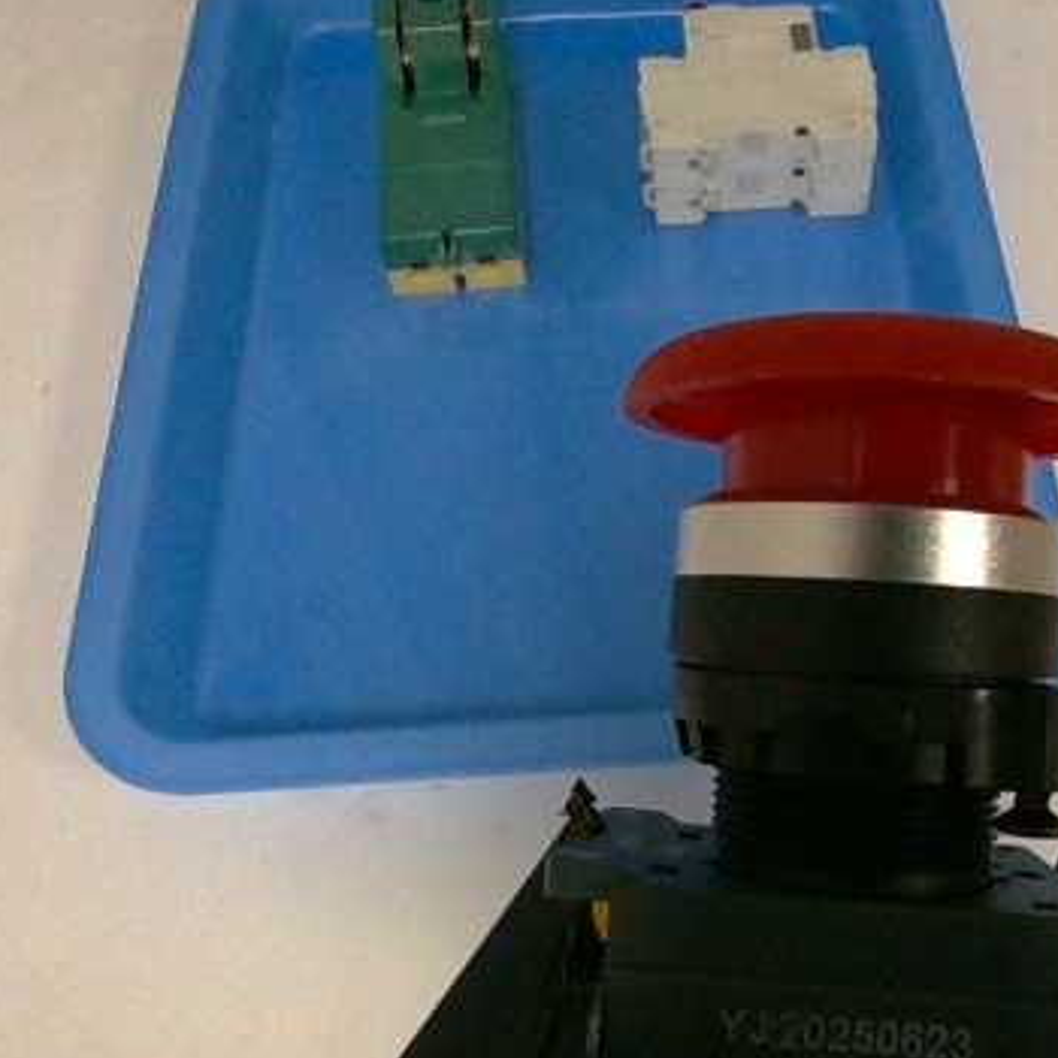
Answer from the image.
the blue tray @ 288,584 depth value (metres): 0.345
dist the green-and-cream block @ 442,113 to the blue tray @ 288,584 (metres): 0.162
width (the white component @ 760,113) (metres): 0.074
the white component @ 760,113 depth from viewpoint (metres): 0.382
